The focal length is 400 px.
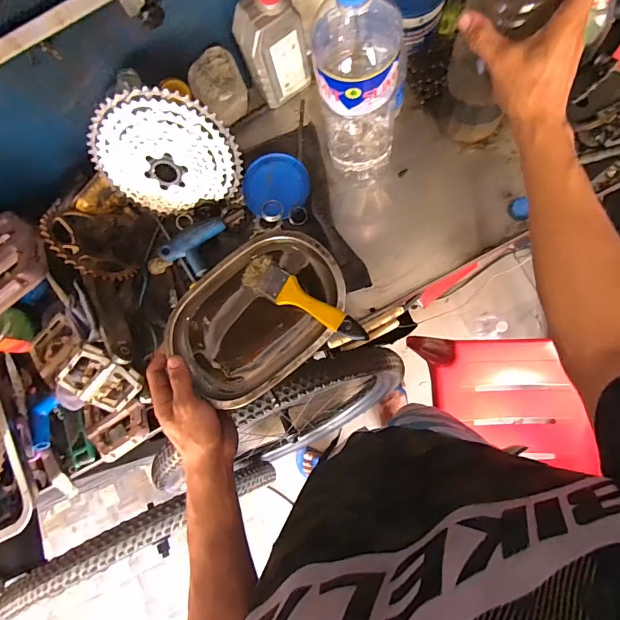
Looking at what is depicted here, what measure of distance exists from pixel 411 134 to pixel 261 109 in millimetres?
241

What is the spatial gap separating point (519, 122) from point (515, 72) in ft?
0.15

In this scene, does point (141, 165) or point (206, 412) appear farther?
point (141, 165)

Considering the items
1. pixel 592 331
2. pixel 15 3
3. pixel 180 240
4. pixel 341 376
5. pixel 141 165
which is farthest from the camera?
pixel 341 376

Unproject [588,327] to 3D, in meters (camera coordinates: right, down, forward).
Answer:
(0.249, 0.015, 0.359)

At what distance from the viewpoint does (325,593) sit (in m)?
0.25

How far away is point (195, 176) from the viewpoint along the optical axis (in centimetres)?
56.5

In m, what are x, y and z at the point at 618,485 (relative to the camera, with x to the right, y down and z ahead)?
(0.184, 0.105, 0.241)

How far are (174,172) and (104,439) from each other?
39.9 cm

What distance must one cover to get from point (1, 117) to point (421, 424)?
0.71 metres

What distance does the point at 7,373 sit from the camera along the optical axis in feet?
2.07

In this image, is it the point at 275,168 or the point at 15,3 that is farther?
the point at 275,168

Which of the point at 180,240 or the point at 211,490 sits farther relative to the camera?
the point at 180,240

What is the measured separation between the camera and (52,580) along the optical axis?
0.79m

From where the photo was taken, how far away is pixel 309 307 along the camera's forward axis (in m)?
0.44

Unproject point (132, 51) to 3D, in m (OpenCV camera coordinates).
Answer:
(-0.225, -0.328, 0.508)

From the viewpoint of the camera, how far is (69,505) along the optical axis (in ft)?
4.99

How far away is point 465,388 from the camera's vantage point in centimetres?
94.3

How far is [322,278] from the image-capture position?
46.3 cm

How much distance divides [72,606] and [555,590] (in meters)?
1.84

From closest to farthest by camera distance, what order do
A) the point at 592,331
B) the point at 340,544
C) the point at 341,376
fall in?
1. the point at 340,544
2. the point at 592,331
3. the point at 341,376

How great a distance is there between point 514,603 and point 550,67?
16.97 inches

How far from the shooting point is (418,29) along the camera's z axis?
56.6cm
